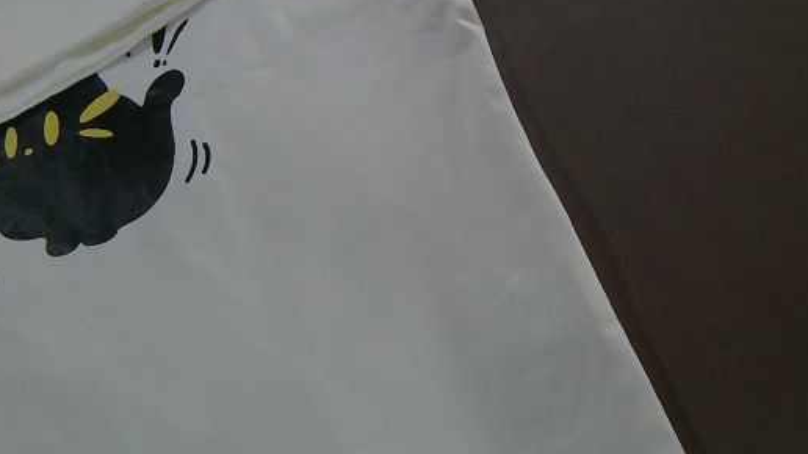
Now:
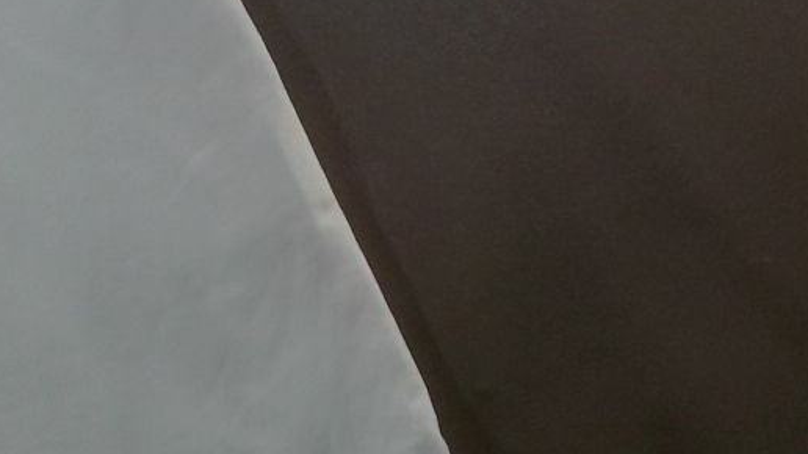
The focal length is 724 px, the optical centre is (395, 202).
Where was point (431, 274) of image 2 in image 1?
[686, 374]
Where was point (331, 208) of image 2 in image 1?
[613, 323]
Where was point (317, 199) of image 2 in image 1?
[603, 316]
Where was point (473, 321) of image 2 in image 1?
[718, 409]
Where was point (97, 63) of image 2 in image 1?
[437, 205]
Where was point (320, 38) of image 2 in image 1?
[599, 195]
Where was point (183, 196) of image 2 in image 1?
[505, 305]
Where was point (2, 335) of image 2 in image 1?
[387, 391]
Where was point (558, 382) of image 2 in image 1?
out of view
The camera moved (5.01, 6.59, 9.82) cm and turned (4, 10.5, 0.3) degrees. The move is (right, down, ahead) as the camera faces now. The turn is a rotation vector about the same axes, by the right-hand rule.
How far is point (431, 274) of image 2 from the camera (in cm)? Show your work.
In image 1: (686, 374)
Lens distortion: small
With the camera's turn undone = (686, 374) rotated by (-4, -10.5, -0.3) degrees = (546, 416)
Parallax in y = 416 - 274 = 142 px
Pixels from centre = 416 - 202 = 214 px
Depth = (focal length * move down - pixels from centre * move ahead) / parallax = (724 * 6.59 - 214 * 9.82) / 142 = (4771.16 - 2101.48) / 142 = 2669.68 / 142 = 18.8 cm
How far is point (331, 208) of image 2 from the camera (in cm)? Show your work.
In image 1: (613, 323)
Lens distortion: small
With the camera's turn undone = (613, 323) rotated by (-4, -10.5, -0.3) degrees = (477, 369)
Parallax in y = 369 - 208 = 161 px
Pixels from centre = 369 - 202 = 167 px
Depth = (focal length * move down - pixels from centre * move ahead) / parallax = (724 * 6.59 - 167 * 9.82) / 161 = (4771.16 - 1639.94) / 161 = 3131.22 / 161 = 19.4 cm
